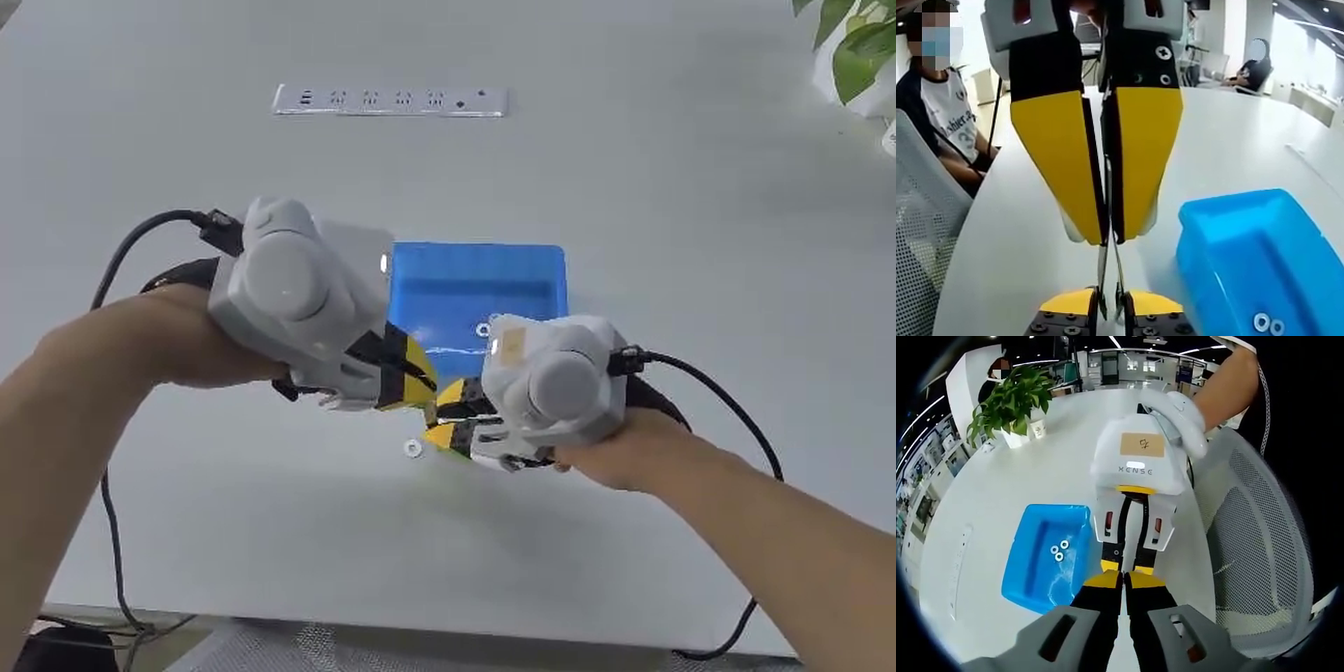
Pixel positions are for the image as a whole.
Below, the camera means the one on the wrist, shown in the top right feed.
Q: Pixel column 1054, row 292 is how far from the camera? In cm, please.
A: 14.0 centimetres
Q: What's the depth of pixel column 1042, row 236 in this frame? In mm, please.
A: 187 millimetres
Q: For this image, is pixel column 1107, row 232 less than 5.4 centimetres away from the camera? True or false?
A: False
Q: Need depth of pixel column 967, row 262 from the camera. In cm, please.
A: 15.2 centimetres
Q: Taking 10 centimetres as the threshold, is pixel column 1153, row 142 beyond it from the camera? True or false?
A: False
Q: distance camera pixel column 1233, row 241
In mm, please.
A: 176 millimetres
